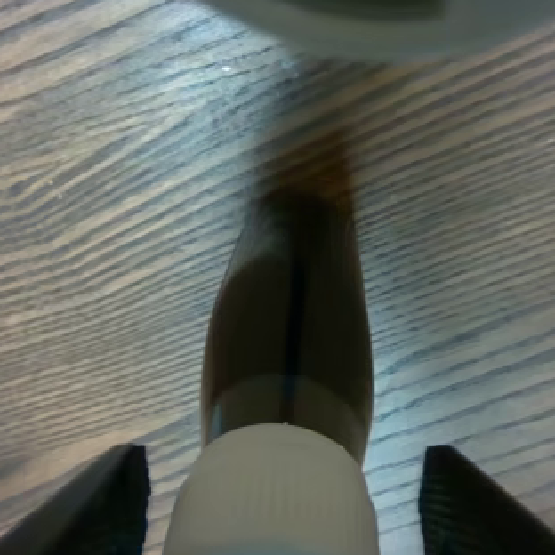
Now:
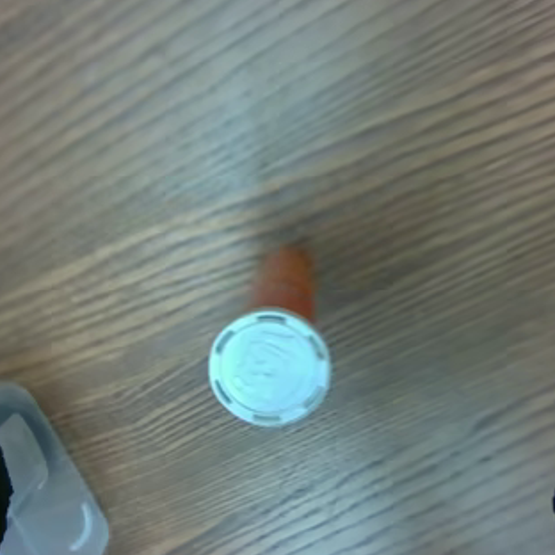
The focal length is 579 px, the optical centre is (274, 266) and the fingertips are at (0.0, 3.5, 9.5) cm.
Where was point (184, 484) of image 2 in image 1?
[134, 350]
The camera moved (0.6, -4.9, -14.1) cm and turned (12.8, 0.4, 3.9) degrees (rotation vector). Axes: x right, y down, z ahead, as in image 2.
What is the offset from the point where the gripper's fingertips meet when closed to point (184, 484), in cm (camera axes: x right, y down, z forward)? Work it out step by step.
In image 1: (134, 350)
Lens distortion: small
Corrected for the turn = (134, 350) rotated by (-12.8, -0.4, -3.9) degrees = (132, 499)
Disparity in x = 132 - 184 = -52 px
Pixels from centre = 132 - 274 = -142 px
Depth = (focal length · move right - pixels from centre · move ahead) / disparity = (579 · 0.6 - (-142) · (-14.1)) / (-52) = (347.4 - 2002.2) / (-52) = -1654.8 / (-52) = 31.8 cm
Right of the camera = (x - centre x) · depth / focal length = (184 - 274) · 31.8 / 579 = -4.9 cm
Down from the camera = (y - centre y) · depth / focal length = (484 - 266) · 31.8 / 579 = 12.0 cm
From the fingertips = (right, down, depth) - fingertips = (-4.9, 12.0, 31.8) - (0.0, 3.5, 9.5) = (-4.9, 8.5, 22.3) cm
Between the fingers? no
